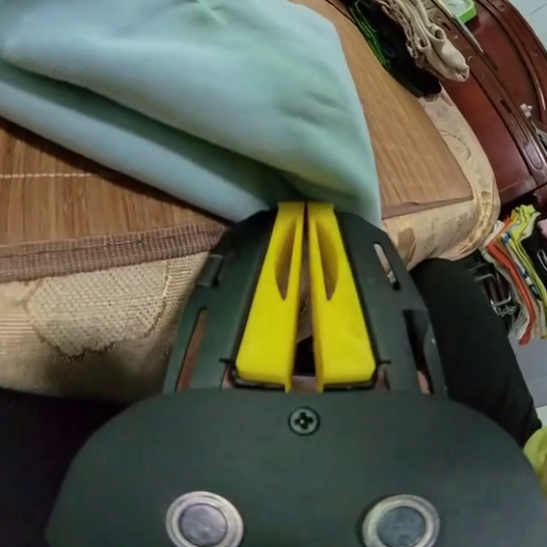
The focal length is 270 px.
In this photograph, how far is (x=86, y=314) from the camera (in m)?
0.109

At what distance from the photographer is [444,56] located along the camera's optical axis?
0.547 m

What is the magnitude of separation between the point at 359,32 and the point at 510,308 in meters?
1.088

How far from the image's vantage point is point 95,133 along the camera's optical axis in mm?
105

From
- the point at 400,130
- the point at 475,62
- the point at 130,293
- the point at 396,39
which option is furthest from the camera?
the point at 475,62

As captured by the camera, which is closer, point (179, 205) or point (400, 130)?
point (179, 205)

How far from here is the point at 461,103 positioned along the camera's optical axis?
788 mm

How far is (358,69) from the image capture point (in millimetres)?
438

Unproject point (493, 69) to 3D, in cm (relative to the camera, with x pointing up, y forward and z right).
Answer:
(81.8, 68.5, 94.6)

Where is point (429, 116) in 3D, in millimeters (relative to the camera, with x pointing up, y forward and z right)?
(553, 771, 573)

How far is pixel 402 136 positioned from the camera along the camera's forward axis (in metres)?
0.443

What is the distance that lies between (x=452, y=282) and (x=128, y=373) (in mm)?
406

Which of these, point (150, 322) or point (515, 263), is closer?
point (150, 322)

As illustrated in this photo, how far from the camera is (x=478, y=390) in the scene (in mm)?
253

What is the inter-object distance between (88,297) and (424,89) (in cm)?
111.5

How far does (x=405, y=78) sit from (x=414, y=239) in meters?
0.729

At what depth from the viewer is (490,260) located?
73.7 cm

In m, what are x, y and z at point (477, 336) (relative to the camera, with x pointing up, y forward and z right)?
(-0.095, 0.288, 0.253)

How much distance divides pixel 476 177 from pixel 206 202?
3.283 feet

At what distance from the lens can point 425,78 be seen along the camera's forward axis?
68.4 centimetres

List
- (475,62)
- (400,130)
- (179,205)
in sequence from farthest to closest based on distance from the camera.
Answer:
1. (475,62)
2. (400,130)
3. (179,205)

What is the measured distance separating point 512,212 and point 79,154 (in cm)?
121.0
